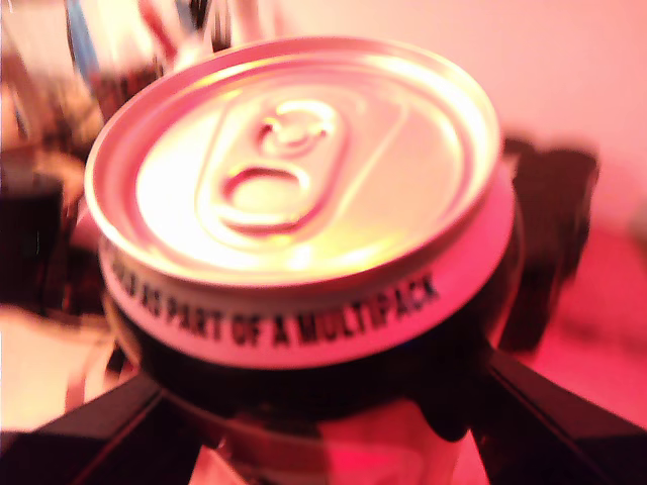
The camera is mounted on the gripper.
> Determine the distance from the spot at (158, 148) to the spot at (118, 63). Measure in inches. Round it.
About 32 in apart.
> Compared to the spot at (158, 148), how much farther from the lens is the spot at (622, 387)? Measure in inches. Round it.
I'd say 13 in.
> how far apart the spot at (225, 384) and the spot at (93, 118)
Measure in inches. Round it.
It's about 36 in.
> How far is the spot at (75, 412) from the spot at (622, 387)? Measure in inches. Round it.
Just about 18 in.
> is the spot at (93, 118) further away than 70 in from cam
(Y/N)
N
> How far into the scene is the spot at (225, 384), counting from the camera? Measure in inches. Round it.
The depth is 2 in.
